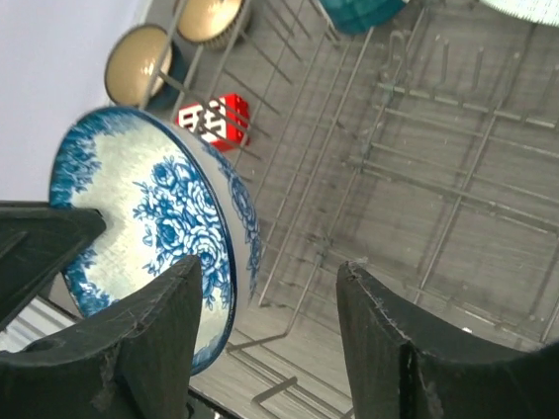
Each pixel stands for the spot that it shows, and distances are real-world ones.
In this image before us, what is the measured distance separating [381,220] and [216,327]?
0.32 meters

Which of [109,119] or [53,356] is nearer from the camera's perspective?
[53,356]

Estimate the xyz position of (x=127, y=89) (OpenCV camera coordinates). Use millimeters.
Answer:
(-222, -175, 623)

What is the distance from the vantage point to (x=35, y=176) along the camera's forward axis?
2.293ft

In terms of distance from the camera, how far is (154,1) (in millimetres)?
699

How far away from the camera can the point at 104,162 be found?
0.21 m

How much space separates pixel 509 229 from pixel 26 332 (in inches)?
26.43

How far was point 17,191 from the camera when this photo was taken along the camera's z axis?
2.238 feet

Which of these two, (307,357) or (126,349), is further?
(307,357)

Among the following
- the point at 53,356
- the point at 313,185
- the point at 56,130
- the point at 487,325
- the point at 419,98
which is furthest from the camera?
the point at 56,130

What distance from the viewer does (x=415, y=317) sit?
92 mm

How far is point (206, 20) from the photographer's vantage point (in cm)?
56.5

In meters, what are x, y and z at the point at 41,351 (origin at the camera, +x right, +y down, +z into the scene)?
(-0.039, 0.023, 0.068)

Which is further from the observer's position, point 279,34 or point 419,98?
point 279,34

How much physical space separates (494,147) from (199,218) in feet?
1.15

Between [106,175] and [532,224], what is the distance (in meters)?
0.39

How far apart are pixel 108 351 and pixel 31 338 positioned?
68.4 centimetres

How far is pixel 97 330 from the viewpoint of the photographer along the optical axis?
0.08m

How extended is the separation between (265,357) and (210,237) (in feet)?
1.11

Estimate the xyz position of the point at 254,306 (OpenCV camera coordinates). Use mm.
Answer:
(-30, 120, 523)

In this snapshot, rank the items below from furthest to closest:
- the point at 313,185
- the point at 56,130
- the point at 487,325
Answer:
the point at 56,130
the point at 313,185
the point at 487,325

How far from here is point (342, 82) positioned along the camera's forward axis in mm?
525

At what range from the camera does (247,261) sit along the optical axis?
171 millimetres
